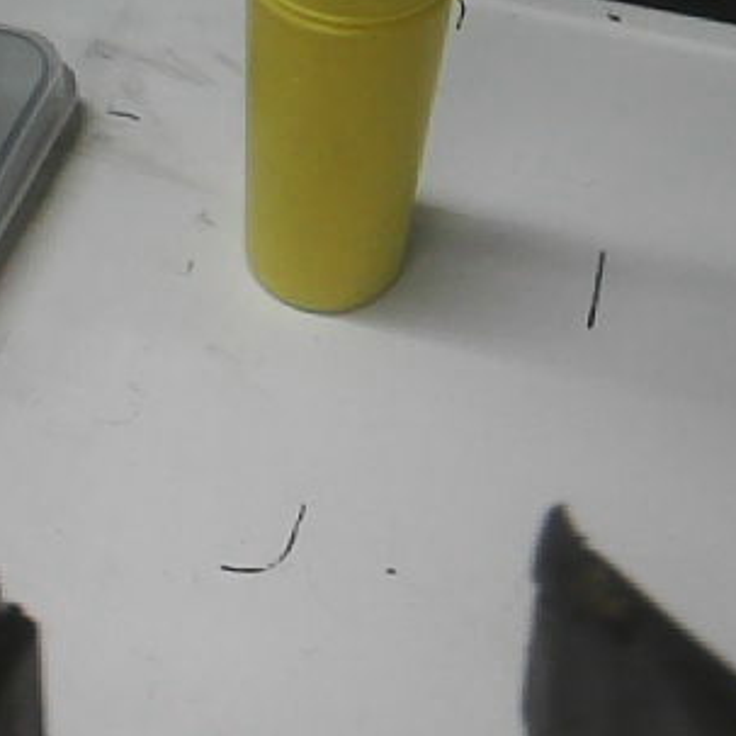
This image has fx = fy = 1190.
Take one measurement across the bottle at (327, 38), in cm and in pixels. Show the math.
True size ≈ 5.9 cm
Endpoints: (247, 35), (444, 43)
Apparent size = √((444 − 247)² + (43 − 35)²) = 197 px
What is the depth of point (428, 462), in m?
0.421
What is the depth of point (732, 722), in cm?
8.1
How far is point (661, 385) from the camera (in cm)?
44.1
